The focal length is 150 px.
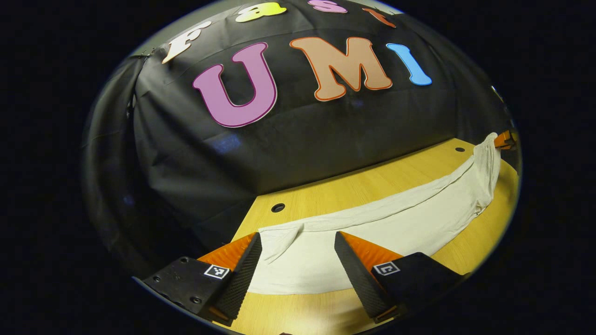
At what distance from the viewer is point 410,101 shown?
1.367ft

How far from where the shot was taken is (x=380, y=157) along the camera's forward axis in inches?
21.21

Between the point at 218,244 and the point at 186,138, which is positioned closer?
the point at 186,138

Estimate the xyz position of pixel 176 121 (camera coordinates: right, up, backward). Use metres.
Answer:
(-0.475, 0.220, -0.409)

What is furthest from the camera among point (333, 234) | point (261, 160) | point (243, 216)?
point (243, 216)

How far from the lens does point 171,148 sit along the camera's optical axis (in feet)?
1.48

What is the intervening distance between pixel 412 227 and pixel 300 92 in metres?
0.50

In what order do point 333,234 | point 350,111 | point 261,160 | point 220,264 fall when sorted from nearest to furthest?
point 220,264
point 333,234
point 350,111
point 261,160

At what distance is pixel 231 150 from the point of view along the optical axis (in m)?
0.50

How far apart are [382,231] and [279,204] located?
37.6cm

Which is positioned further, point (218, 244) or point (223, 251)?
point (218, 244)

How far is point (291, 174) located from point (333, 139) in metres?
0.21

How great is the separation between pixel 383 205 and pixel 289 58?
1.808 feet

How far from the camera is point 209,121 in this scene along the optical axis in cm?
43.7

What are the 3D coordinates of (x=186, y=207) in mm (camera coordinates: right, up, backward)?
(-523, -196, -537)

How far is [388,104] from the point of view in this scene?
1.435 feet

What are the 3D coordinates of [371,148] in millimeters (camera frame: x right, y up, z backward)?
(284, 98, -518)

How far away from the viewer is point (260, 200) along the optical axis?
23.79 inches

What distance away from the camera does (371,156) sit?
0.54 meters

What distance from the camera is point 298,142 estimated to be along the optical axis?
496 millimetres

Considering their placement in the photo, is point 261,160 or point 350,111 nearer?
point 350,111

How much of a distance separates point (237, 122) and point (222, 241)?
0.68m

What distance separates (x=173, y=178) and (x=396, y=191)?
2.768ft
